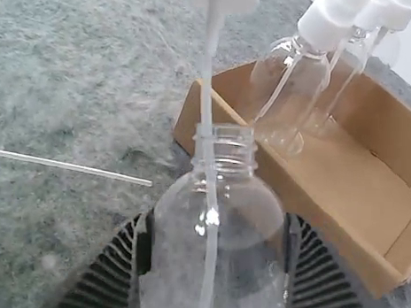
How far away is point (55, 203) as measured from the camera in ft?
0.70

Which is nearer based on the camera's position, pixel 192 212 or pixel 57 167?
pixel 192 212

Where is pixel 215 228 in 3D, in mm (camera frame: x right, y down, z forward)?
(3, 22, 118)

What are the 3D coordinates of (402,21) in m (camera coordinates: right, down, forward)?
(0.119, -0.080, 0.235)

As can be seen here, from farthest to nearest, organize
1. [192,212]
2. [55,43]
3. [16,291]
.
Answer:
1. [55,43]
2. [16,291]
3. [192,212]

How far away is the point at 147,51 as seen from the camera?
308 mm

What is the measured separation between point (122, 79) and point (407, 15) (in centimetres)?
18.7

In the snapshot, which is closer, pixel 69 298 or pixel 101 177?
pixel 69 298

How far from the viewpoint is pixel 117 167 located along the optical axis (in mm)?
237

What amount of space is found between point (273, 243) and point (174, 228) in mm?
30

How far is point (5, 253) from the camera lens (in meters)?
0.19

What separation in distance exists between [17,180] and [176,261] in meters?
0.13

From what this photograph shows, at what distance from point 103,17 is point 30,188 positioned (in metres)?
0.17

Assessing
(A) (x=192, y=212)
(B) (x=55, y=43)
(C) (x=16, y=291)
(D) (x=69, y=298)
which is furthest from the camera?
(B) (x=55, y=43)

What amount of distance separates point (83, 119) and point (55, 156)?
0.03 m

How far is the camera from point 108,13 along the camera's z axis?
32.5 centimetres

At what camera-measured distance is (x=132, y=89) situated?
0.913 feet

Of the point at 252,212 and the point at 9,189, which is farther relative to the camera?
the point at 9,189

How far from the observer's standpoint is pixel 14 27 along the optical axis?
283 mm

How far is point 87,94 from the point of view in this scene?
264 mm

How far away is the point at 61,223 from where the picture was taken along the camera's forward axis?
208 millimetres

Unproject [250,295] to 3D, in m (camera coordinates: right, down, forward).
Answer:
(0.013, 0.041, 0.118)

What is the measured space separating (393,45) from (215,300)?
1.356ft
